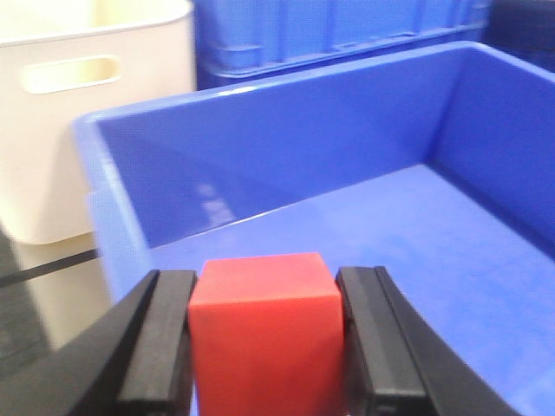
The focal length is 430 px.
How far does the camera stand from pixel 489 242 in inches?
19.44

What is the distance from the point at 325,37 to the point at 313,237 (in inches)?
9.16

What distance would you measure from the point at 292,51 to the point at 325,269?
1.387 feet

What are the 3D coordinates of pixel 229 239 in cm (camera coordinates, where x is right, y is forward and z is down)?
(-4.3, 48.4, 5.7)

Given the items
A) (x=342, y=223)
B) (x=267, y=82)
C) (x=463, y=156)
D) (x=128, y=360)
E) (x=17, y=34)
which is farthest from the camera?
(x=17, y=34)

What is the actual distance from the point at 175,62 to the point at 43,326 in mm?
285

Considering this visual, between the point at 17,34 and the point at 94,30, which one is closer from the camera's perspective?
the point at 94,30

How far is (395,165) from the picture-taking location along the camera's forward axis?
59.0 cm

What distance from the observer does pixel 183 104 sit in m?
0.397

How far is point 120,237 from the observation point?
0.875 ft

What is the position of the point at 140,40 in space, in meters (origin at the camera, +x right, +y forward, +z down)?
(-0.117, 0.398, -0.138)

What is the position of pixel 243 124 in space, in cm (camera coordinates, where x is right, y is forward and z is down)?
(-2.5, 43.8, -6.7)

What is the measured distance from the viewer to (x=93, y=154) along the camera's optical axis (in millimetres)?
334

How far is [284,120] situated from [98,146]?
0.196m

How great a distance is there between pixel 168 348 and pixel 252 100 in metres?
0.368

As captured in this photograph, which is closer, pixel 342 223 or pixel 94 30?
pixel 94 30

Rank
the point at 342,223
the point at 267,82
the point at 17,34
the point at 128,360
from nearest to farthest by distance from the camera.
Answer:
the point at 128,360
the point at 267,82
the point at 342,223
the point at 17,34

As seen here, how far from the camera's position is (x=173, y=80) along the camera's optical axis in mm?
438

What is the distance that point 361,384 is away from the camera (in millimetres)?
74

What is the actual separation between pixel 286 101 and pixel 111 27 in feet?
0.587

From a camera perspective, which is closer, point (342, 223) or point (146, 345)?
point (146, 345)

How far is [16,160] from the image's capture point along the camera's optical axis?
410 millimetres

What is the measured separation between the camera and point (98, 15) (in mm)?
699
